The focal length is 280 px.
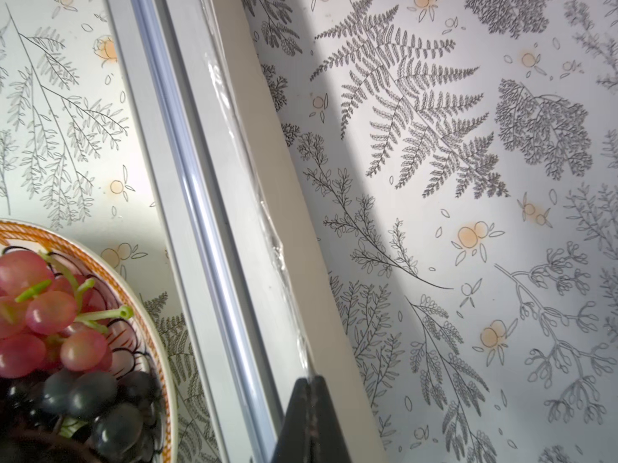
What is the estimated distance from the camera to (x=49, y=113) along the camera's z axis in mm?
186

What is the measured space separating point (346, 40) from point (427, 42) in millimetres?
56

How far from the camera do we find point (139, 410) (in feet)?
0.410

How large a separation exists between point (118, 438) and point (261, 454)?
61 mm

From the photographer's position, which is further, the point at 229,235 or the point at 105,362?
the point at 105,362

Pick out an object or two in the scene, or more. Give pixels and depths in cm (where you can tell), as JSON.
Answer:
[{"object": "wrap", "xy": [275, 245]}, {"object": "plate", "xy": [9, 231], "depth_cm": 14.2}]

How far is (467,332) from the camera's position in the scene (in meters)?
0.173

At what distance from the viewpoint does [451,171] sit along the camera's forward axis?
0.608ft

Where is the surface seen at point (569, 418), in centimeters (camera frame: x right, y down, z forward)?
(15.5, 10.5, 16.8)

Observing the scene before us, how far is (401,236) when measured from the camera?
0.180m

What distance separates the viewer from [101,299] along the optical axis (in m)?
0.147

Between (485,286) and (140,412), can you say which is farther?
(485,286)

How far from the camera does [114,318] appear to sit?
0.483ft

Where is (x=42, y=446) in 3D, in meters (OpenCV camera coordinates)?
(-0.117, 0.088, 0.121)

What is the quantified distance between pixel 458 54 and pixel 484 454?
9.38 inches

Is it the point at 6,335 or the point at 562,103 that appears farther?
the point at 562,103

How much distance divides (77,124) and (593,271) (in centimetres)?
34.6

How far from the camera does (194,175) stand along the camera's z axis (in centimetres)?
12.4
